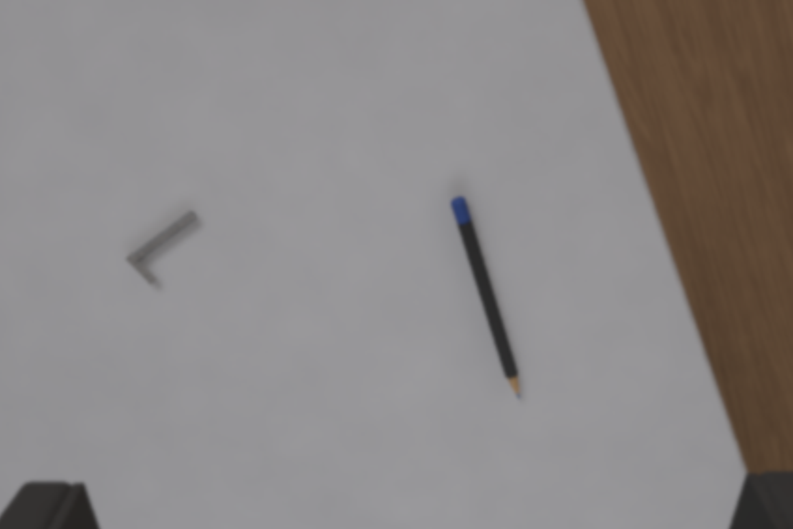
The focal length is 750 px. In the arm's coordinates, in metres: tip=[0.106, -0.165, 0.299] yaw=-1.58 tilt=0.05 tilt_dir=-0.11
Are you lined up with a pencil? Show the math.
Pencil: pixel (485, 290)
Spot straight below the gripper: (406, 108)
Offset right in the image ≈ 0.038 m
Offset up in the image ≈ -0.086 m
Image right, in the arm's axes = (cos(yaw), sin(yaw)) = (cos(-1.58), sin(-1.58)) = (-0.009, -1.000)
Image up, in the arm's axes = (-sin(yaw), cos(yaw)) = (1.000, -0.009)
Move = offset right * image right + offset up * image up = 0.038 * (-0.009, -1.000) + (-0.086) * (1.000, -0.009) = (-0.086, -0.037) m
Goal = tip + move = (0.106, -0.165) + (-0.086, -0.037) = (0.020, -0.202) m
Length of the move = sqrt((-0.086)^2 + (-0.037)^2) = 0.094 m
Lined up (within 0.02 m)? 0.094 >= 0.02, so no
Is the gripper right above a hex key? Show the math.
Hex key: pixel (156, 243)
Spot straight below the gripper: (406, 108)
Offset right in the image ≈ -0.120 m
Offset up in the image ≈ -0.060 m
Image right, in the arm's axes = (cos(yaw), sin(yaw)) = (cos(-1.58), sin(-1.58)) = (-0.009, -1.000)
Image up, in the arm's axes = (-sin(yaw), cos(yaw)) = (1.000, -0.009)
Move = offset right * image right + offset up * image up = -0.120 * (-0.009, -1.000) + (-0.060) * (1.000, -0.009) = (-0.059, 0.121) m
Goal = tip + move = (0.106, -0.165) + (-0.059, 0.121) = (0.047, -0.044) m
Length of the move = sqrt((-0.059)^2 + 0.121^2) = 0.135 m
Lined up (within 0.02 m)? 0.135 >= 0.02, so no
